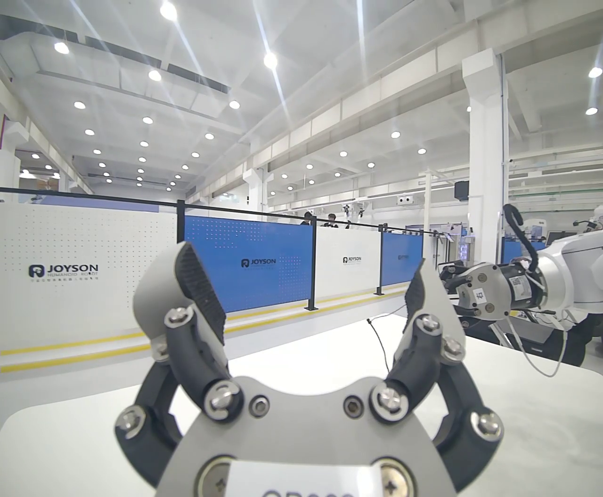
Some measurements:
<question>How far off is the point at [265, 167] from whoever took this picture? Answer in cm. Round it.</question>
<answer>~691 cm</answer>
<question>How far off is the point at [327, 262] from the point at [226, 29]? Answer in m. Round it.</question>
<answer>~4.46 m</answer>
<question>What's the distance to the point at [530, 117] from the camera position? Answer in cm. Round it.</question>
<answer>~447 cm</answer>
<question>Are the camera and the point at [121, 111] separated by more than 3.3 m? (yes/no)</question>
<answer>yes</answer>
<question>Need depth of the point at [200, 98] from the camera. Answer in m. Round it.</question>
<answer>~5.03 m</answer>
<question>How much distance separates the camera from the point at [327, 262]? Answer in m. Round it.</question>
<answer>~2.82 m</answer>
